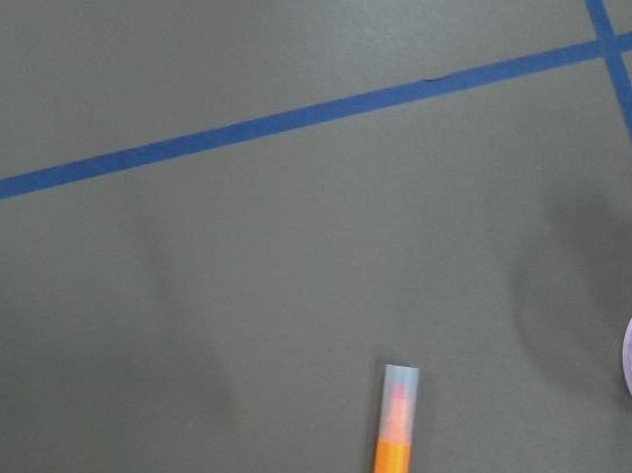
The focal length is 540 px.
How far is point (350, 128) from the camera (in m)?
0.279
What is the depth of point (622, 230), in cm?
27.7
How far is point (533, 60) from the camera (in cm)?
28.5
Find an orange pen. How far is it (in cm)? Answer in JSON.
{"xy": [400, 383], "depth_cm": 25.7}
